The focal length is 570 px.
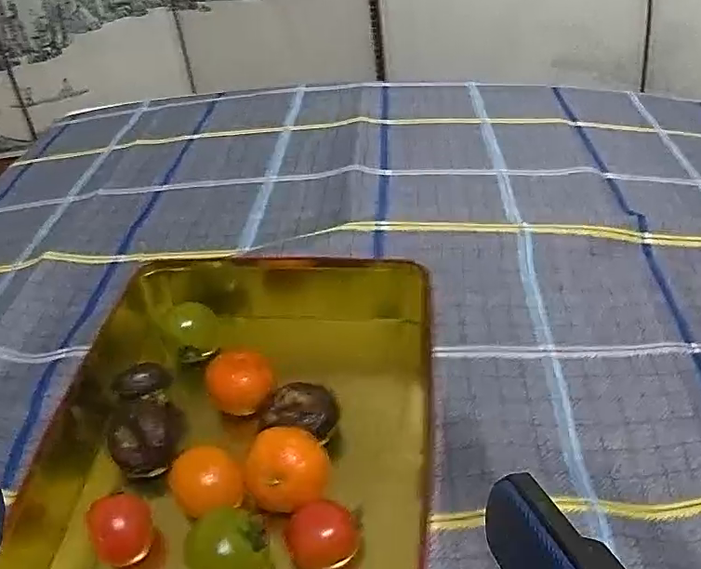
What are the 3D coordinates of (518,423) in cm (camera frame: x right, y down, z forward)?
(9.1, 7.2, 29.0)

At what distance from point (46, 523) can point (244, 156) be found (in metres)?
0.399

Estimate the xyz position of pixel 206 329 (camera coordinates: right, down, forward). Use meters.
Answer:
(-0.083, 0.026, 0.323)

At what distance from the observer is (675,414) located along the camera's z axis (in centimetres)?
28.4

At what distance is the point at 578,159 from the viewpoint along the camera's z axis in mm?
506

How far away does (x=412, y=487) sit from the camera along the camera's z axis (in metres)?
0.267

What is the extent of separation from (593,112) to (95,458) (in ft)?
1.955

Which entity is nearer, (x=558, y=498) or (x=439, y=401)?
(x=558, y=498)

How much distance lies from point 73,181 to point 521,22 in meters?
0.771

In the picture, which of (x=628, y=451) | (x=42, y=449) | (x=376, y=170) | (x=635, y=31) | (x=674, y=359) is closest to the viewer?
(x=42, y=449)

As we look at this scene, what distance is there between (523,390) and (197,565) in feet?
0.638

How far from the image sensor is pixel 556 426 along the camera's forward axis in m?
0.287

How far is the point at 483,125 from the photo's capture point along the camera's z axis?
1.853ft

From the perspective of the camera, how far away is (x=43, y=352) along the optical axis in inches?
13.62

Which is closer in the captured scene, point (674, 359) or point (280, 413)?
point (280, 413)

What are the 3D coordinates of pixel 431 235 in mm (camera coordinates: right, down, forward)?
(58, -34, 403)

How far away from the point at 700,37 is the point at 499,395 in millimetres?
912

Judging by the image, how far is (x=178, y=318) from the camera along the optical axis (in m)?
0.318

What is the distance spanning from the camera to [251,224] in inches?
17.71

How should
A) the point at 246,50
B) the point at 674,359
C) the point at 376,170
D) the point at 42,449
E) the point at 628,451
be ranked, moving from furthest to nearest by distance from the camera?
1. the point at 246,50
2. the point at 376,170
3. the point at 674,359
4. the point at 628,451
5. the point at 42,449

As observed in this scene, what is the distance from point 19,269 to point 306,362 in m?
0.275

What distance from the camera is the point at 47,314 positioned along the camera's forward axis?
37.7 centimetres

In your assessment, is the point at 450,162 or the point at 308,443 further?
the point at 450,162
